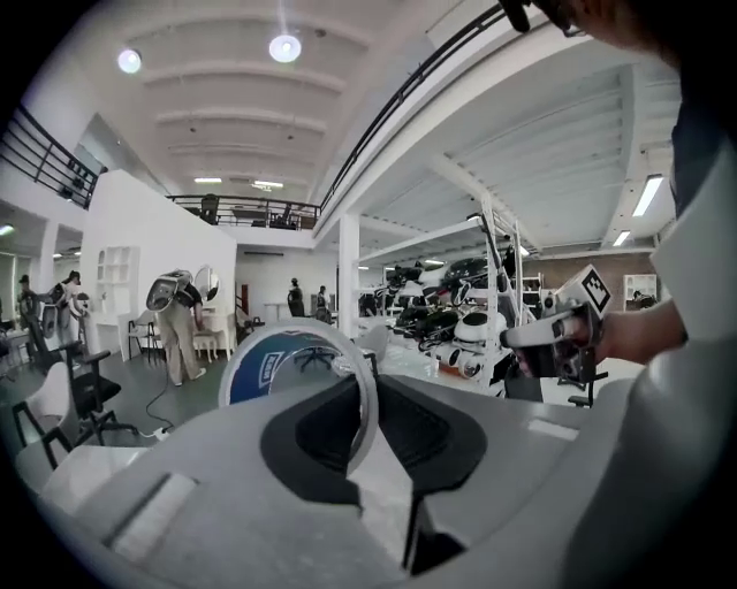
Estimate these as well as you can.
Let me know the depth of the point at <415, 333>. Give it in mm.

around 1425 millimeters

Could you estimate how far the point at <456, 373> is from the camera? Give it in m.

around 1.500 meters

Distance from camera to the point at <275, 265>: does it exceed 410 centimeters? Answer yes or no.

yes

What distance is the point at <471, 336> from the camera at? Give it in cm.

around 100.8 centimeters

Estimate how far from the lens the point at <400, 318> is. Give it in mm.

around 1743 millimeters

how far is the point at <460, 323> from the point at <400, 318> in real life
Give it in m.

around 0.680 meters

